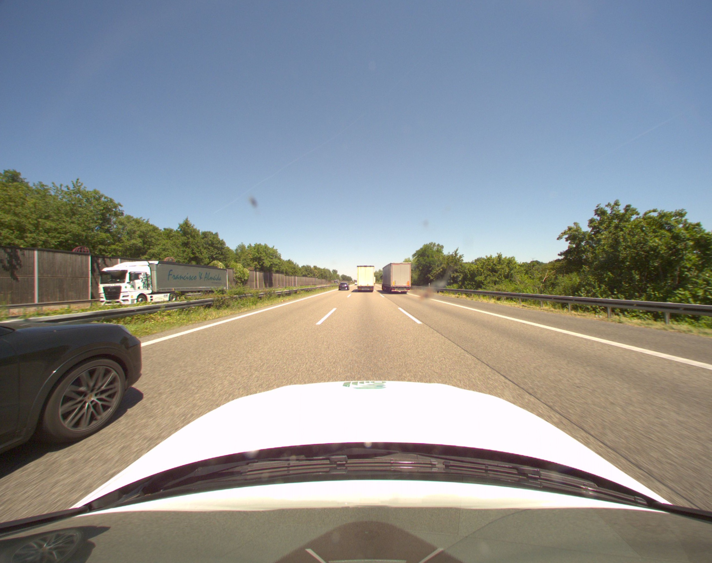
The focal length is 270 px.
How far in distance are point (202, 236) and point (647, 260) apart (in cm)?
6224

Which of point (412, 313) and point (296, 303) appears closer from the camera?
point (412, 313)

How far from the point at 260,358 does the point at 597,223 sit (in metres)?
22.0

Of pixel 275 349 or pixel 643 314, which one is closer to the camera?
pixel 275 349

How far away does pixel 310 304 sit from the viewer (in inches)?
725

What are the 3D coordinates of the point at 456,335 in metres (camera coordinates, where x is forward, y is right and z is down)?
(7.41, 2.65, 1.52)

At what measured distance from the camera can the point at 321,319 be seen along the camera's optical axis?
11.0m

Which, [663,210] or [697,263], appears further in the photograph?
[663,210]

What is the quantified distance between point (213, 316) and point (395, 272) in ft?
77.1

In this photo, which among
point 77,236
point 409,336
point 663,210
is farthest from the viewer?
point 77,236

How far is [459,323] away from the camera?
9.41 m

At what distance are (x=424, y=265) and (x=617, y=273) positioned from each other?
37499 mm

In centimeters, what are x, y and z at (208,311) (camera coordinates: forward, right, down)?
(1308, -749, 151)

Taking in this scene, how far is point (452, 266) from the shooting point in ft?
124

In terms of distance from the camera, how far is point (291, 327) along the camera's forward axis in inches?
360

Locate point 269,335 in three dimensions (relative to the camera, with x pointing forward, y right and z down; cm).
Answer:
(778, -268, 159)

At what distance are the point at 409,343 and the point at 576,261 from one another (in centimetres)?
1977

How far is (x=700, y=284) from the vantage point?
9.88 meters

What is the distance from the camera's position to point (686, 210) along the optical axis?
1549cm

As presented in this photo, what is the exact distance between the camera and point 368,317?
1135 cm

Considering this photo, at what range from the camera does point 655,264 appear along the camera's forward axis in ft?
39.2

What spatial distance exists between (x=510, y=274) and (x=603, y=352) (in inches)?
865

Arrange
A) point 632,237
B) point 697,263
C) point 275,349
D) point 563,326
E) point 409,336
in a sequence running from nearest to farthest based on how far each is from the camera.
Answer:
point 275,349
point 409,336
point 563,326
point 697,263
point 632,237
